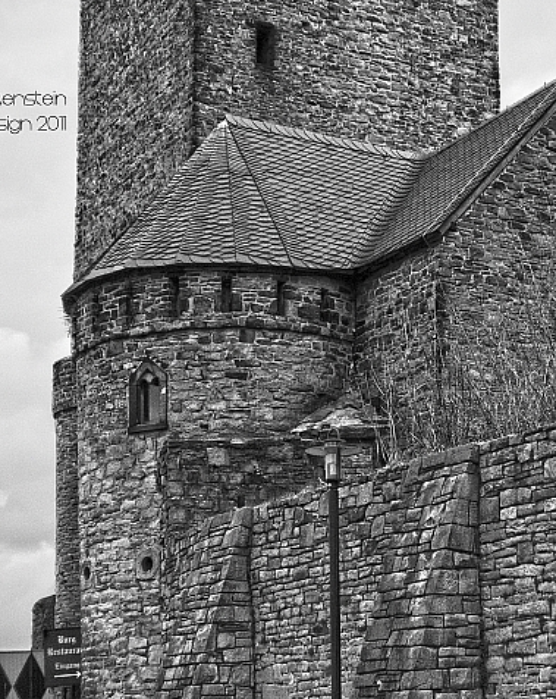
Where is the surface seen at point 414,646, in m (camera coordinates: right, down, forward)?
(1.33, 2.89, 14.75)

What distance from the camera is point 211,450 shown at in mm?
22671

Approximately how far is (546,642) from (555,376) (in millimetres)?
4935

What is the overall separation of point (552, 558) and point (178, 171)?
15157mm

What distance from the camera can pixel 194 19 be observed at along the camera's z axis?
30284 millimetres

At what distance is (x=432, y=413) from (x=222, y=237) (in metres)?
4.74

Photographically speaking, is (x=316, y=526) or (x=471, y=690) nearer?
(x=471, y=690)

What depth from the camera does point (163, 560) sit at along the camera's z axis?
22.7m

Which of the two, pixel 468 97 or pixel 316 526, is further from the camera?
pixel 468 97

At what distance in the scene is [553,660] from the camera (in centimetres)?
1388

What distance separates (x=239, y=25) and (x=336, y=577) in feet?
56.0

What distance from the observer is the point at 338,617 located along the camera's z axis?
53.4 ft

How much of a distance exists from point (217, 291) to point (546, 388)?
715cm

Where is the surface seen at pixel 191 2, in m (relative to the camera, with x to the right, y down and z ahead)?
(-1.73, -6.93, 30.46)

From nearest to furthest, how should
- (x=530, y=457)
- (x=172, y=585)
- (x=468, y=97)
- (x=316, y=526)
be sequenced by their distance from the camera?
(x=530, y=457)
(x=316, y=526)
(x=172, y=585)
(x=468, y=97)

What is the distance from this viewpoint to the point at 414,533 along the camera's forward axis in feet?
51.5

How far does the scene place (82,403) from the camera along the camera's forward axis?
25.2 m

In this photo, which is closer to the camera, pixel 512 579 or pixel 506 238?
pixel 512 579

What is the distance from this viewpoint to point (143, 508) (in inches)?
935

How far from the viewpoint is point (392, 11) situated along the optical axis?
32.7 meters

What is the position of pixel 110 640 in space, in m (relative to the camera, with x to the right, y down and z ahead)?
(-2.60, 4.54, 23.83)

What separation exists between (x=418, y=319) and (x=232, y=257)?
3126mm

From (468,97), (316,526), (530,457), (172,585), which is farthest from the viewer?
(468,97)
